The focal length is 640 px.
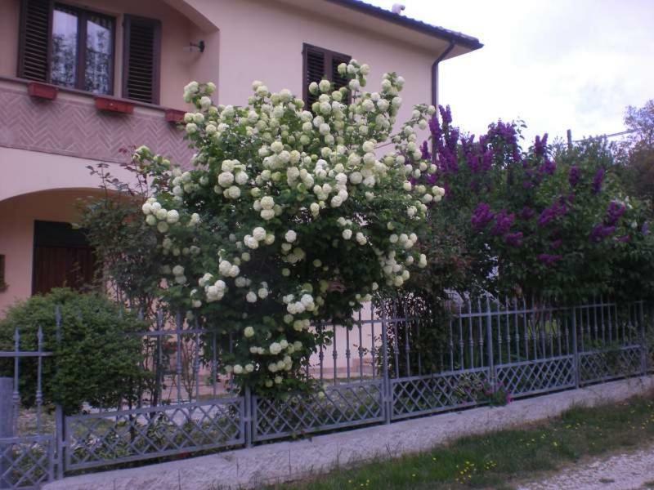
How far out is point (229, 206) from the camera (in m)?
5.04

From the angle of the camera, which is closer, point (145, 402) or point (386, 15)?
point (145, 402)

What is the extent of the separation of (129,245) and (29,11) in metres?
5.71

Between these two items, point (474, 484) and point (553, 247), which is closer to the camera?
point (474, 484)

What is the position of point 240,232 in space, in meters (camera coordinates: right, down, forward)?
(-0.64, -0.09, 4.78)

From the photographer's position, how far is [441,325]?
6.42 metres

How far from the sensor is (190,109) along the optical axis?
10.1 metres

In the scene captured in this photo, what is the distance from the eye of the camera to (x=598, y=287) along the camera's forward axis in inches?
301

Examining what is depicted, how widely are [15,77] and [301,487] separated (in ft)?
22.3

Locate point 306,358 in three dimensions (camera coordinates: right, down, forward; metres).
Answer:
(-0.17, 0.95, 5.42)

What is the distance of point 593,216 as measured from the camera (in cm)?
700

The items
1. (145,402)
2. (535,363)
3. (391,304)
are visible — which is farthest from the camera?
(535,363)

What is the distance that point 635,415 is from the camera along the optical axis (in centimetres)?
748

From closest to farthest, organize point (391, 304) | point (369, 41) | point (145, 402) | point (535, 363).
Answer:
point (145, 402), point (391, 304), point (535, 363), point (369, 41)

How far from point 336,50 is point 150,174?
7008 mm

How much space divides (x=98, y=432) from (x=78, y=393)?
0.41 metres

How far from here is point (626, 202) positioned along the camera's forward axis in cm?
790

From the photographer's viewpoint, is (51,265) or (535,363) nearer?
(535,363)

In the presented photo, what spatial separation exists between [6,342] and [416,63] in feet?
33.8

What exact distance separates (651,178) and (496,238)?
16.2 meters

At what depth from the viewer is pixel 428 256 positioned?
6.17m

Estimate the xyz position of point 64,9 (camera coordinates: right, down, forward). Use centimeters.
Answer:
(-385, -345, 944)

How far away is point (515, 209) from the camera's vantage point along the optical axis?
738 cm
